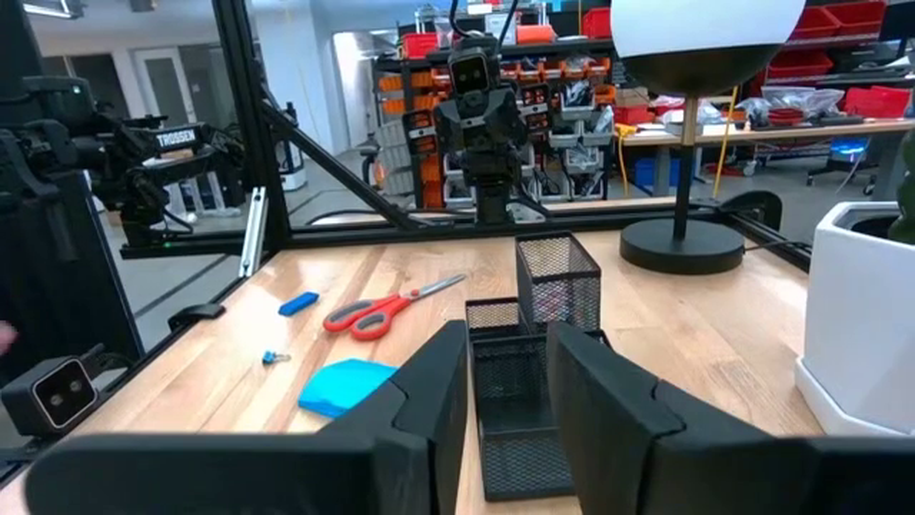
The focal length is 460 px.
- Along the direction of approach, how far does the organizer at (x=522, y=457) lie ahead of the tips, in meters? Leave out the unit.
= 0.144
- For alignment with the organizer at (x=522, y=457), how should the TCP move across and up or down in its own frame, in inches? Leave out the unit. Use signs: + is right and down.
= (1.2, 6.9)
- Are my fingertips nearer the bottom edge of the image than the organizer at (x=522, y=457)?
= no
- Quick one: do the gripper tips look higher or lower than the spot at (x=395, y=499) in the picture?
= higher
